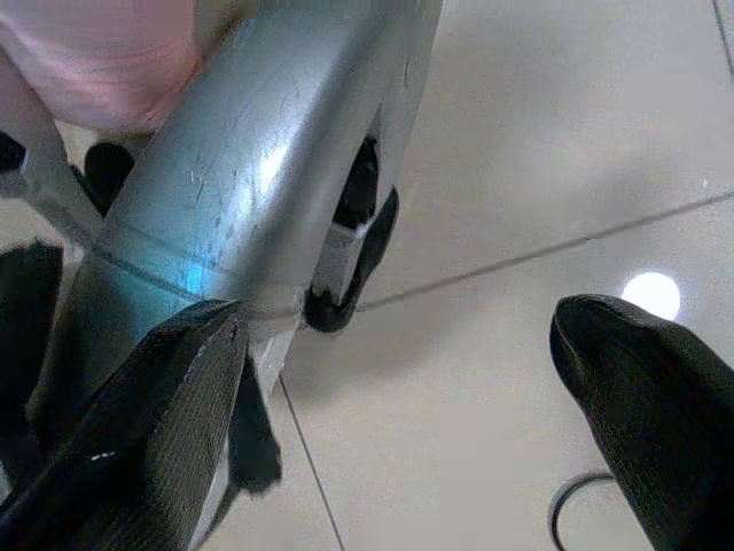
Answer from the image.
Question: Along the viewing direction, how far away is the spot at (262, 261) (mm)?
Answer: 152 millimeters

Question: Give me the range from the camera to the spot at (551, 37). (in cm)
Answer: 48.6 centimeters

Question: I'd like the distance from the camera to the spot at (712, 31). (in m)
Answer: 0.462 meters

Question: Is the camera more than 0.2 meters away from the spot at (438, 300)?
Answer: yes

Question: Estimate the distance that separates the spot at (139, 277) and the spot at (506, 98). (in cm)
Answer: 46.4 centimeters

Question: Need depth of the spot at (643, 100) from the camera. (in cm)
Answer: 47.9 centimeters

